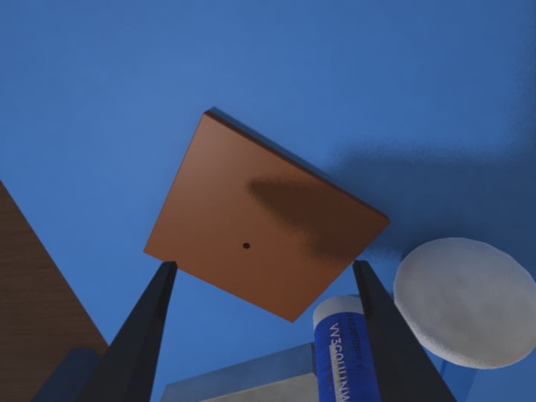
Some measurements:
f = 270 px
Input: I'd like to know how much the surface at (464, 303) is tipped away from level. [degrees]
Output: around 50 degrees
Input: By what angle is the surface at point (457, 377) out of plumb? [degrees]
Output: around 90 degrees
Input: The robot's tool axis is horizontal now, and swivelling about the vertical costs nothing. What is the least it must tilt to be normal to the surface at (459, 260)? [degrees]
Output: around 12 degrees
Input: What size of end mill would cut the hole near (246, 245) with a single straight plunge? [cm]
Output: around 0.5 centimeters
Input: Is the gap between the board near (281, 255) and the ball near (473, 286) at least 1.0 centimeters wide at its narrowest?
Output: yes
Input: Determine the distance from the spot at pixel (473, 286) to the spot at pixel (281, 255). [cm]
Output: around 10.1 centimeters
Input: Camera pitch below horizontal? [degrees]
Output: around 62 degrees
